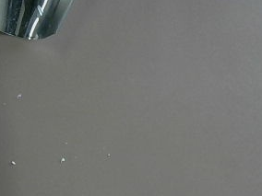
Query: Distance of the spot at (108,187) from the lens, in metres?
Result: approx. 0.360 metres
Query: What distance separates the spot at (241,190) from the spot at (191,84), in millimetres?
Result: approx. 103 millimetres
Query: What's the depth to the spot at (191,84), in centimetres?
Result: approx. 35.6 centimetres
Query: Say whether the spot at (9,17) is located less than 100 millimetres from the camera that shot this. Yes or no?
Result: no
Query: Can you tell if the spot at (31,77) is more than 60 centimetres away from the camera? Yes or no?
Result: no
